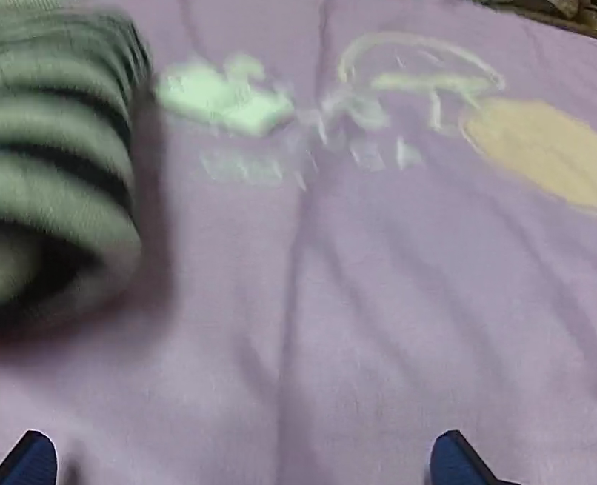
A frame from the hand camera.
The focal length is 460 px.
Input: Depth-wise, the spot at pixel column 194, row 45 or the spot at pixel column 74, row 166: which comes first?
Output: the spot at pixel column 74, row 166
Input: How far do you reckon the spot at pixel column 194, row 45 is from the spot at pixel column 501, row 326?
Output: 33cm
Input: Depth estimate for the spot at pixel column 405, row 195, please.
Output: 22cm
Input: Where along the depth axis is the spot at pixel column 95, row 272, counting from the camera?
Output: 11cm
Input: Find which of the spot at pixel column 501, row 326 and the spot at pixel column 332, row 25 lies farther from the camera.
Output: the spot at pixel column 332, row 25
Input: How far apart, point to point, are the spot at pixel column 95, row 272 and the spot at pixel column 272, row 335?
Output: 6cm
Input: Tell me how far into the scene the spot at pixel column 272, row 335 sits, measured from the camera.
Output: 15cm
